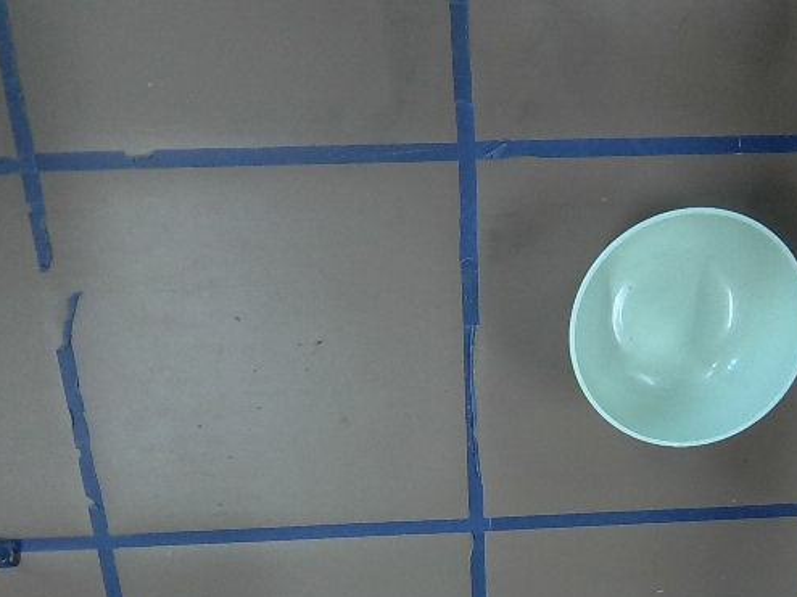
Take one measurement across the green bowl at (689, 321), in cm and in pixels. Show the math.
Actual size ≈ 13.7 cm
Edges: (602, 415), (778, 238)
Size in the image = √((778 - 602)² + (415 - 238)²) = 250 px
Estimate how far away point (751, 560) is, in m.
0.53
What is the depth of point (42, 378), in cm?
46.0
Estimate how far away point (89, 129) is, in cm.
41.7
